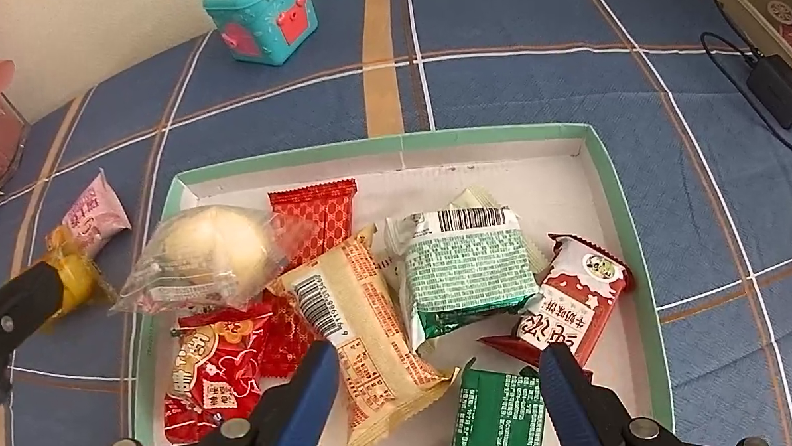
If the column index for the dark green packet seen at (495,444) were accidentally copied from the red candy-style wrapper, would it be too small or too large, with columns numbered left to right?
Too small.
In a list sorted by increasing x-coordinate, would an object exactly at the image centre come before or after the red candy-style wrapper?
After.
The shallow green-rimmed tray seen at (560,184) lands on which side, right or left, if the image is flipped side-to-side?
Left.
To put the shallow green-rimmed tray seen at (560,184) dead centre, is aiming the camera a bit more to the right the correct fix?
Yes.
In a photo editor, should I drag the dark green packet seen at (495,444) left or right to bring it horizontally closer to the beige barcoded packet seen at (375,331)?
Left.
